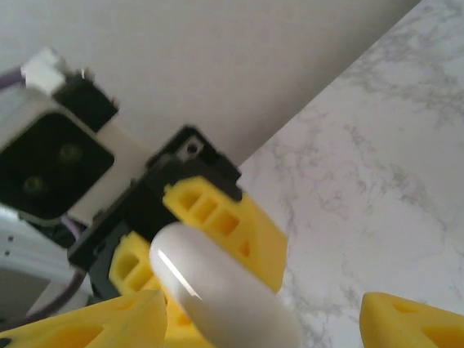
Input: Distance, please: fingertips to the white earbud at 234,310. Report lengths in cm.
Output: Around 1.1 cm, I'd say.
